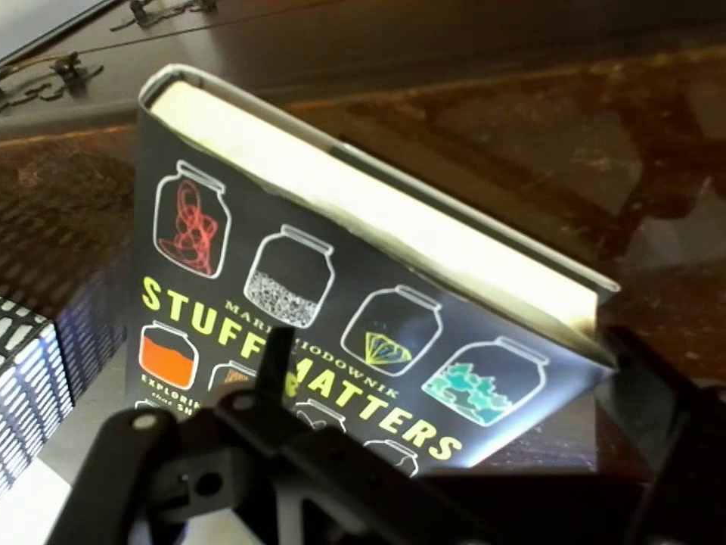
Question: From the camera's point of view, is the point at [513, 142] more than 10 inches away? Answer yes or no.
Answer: no

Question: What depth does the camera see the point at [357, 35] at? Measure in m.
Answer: 0.224 meters

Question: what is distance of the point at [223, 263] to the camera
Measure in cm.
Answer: 17.9 centimeters

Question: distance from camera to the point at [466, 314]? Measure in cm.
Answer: 15.5 centimeters

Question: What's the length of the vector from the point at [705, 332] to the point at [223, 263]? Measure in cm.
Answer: 15.2 centimeters

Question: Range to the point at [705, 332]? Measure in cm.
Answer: 17.5 centimeters

